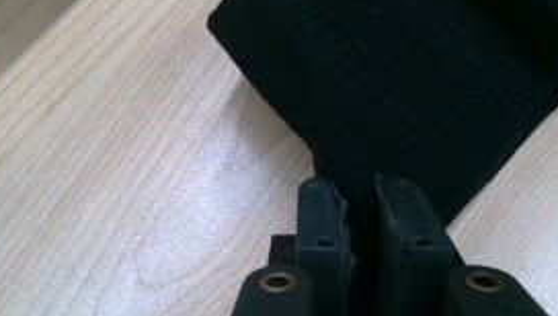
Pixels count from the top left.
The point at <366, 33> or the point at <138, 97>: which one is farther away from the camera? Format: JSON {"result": "point at <138, 97>"}
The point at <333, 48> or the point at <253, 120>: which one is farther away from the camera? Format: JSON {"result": "point at <253, 120>"}
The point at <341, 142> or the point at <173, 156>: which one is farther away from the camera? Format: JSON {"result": "point at <173, 156>"}
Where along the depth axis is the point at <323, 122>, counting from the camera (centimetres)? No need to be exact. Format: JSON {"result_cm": 9}
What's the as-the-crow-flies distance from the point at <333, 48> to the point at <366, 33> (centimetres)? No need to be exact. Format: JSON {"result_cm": 1}
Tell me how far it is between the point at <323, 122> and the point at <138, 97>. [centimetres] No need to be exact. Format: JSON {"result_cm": 8}
